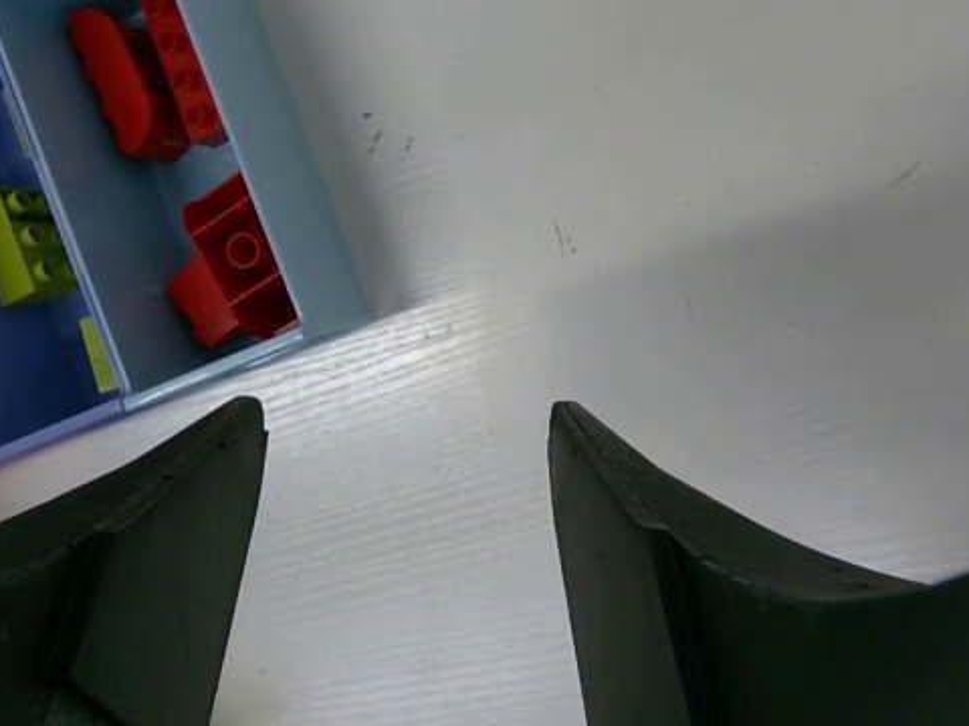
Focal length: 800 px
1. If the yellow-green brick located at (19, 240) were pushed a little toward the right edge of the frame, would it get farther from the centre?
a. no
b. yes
a. no
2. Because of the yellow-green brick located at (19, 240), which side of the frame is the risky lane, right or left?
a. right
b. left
b. left
